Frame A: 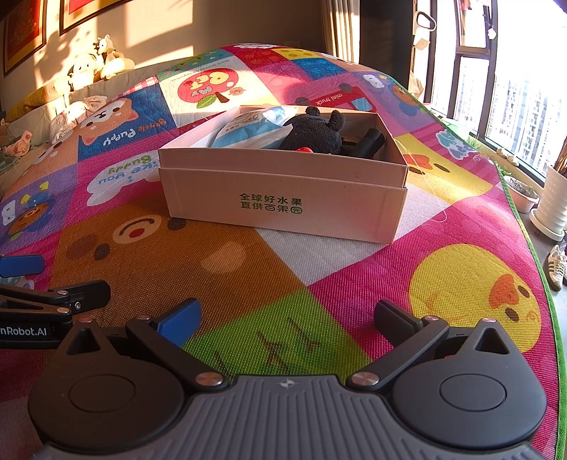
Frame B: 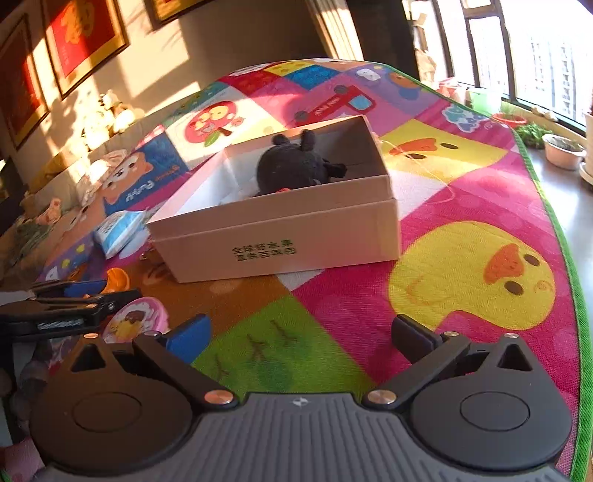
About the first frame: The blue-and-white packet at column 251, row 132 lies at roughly 25.2 cm from the camera.
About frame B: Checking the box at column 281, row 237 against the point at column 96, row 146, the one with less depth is the box at column 281, row 237.
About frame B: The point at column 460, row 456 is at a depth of 3.4 cm.
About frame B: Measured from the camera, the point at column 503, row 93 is 187.8 cm away.
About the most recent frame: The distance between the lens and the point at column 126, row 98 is 125.8 cm.
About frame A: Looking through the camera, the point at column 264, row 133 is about 25.1 cm away.
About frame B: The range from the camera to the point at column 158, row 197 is 45.8 cm.
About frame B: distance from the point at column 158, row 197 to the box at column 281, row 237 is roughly 37.3 cm
